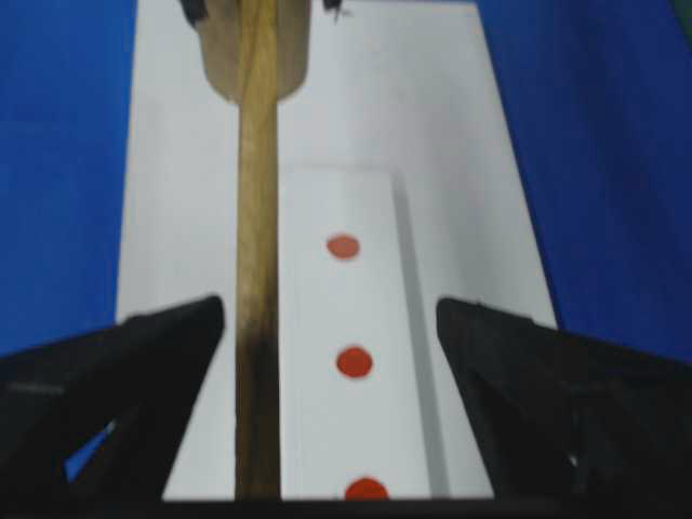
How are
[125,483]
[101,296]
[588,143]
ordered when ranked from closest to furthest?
1. [125,483]
2. [101,296]
3. [588,143]

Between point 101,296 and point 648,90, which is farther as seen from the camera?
point 648,90

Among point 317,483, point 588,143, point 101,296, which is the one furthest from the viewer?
point 588,143

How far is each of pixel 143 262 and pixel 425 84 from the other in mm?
210

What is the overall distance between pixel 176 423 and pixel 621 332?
0.304 metres

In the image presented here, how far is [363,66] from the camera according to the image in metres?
0.449

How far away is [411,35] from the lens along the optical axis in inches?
18.40

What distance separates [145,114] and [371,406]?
21.9 centimetres

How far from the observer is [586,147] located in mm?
446

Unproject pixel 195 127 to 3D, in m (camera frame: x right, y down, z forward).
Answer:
(-0.085, -0.083, 0.410)

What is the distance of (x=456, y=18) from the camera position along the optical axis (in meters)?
0.480

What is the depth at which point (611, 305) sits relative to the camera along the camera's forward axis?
15.39 inches

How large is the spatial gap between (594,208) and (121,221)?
0.275 meters

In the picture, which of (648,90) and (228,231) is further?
(648,90)

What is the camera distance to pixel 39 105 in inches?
16.36

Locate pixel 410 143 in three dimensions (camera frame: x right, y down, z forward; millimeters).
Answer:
(41, -76, 422)

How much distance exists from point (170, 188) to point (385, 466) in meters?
0.190

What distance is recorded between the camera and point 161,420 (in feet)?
0.445

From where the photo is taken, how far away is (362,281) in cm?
35.3

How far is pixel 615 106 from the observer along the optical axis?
467 mm

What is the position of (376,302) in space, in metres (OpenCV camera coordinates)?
(0.018, 0.016, 0.348)

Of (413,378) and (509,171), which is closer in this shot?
(413,378)

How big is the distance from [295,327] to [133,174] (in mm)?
133
